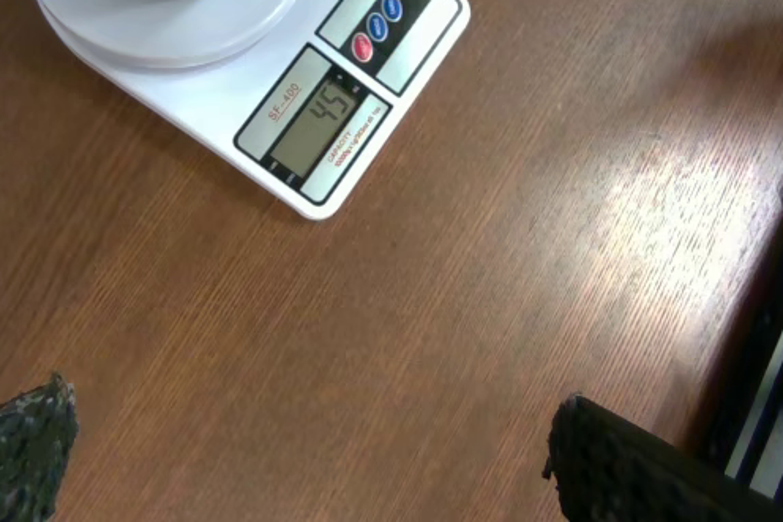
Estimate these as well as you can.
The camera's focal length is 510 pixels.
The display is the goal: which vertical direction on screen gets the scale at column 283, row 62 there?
down
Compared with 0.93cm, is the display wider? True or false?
True.
